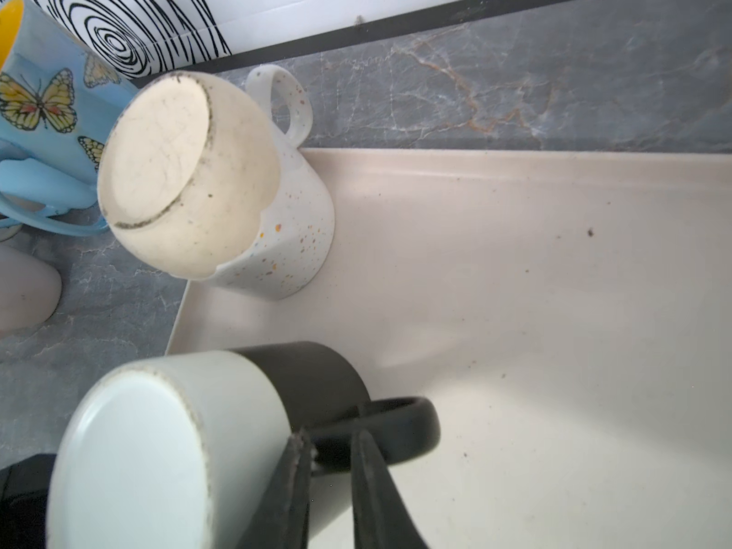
Ranking the surface at (153,237) and the speckled mug at (294,228) by depth, the farther comes out as the speckled mug at (294,228).
The surface at (613,152) lies at roughly 0.16 m from the camera.
The surface at (586,246) sits 0.15 m from the camera.
The surface at (588,156) is at a depth of 0.15 m.
Out of the surface at (170,364) and the surface at (396,506), closest to the camera is the surface at (396,506).
